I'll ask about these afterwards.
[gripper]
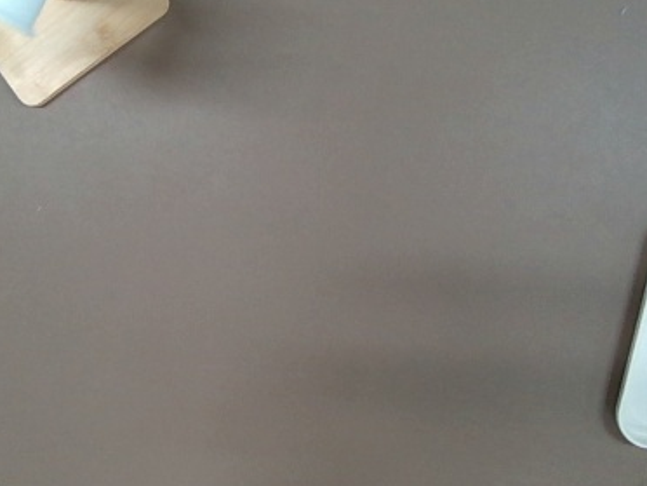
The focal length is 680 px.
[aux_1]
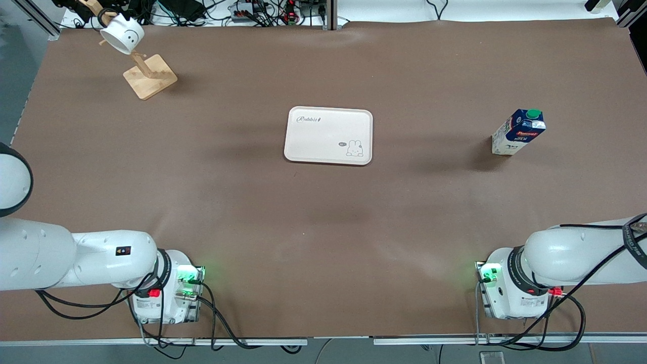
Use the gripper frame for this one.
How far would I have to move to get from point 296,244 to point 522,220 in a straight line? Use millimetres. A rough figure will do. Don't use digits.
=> Two hundred seven millimetres.
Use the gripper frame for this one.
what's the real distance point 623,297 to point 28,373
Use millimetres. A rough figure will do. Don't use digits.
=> Five hundred sixty-three millimetres.
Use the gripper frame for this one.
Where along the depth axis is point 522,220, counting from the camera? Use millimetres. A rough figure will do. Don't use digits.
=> Six hundred thirty-seven millimetres.
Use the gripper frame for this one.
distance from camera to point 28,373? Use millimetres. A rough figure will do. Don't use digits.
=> Six hundred fifteen millimetres.
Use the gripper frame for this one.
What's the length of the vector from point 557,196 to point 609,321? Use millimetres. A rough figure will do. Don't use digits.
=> One hundred twenty-eight millimetres.
